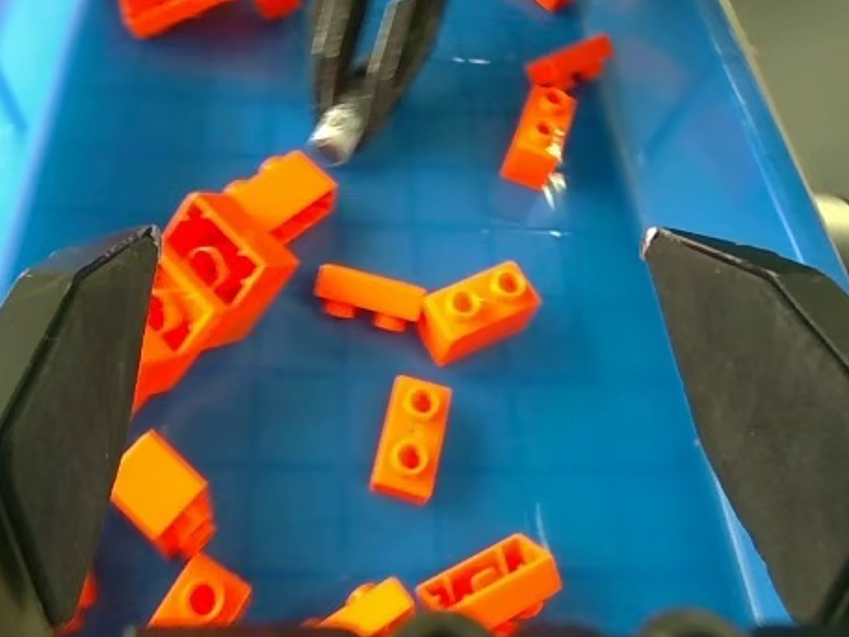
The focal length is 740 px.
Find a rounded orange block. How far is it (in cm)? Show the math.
Pixel: (493, 305)
Endpoints: (421, 336), (532, 287)
Span in pixels = sqrt((532 - 421)^2 + (336 - 287)^2) = 121 px
Real span: about 3.4 cm
Distance from the camera = focal length * real span / span in pixels = 740 * 3.4 / 121 = 20.8 cm
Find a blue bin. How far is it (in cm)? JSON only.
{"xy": [47, 130], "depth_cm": 24.2}
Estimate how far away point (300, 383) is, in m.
0.202
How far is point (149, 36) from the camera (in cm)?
27.2
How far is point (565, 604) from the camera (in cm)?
17.8
